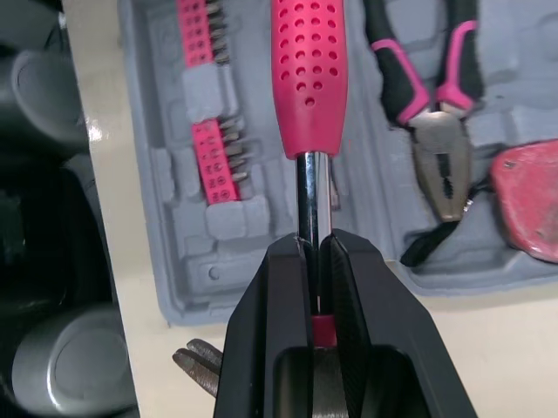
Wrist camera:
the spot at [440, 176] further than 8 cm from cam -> yes
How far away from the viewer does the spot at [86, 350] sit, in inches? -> 11.1
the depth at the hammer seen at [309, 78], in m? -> 0.097
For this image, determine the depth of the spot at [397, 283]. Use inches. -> 2.7
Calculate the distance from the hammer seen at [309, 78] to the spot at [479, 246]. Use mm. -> 129
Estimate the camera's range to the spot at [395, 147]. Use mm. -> 176
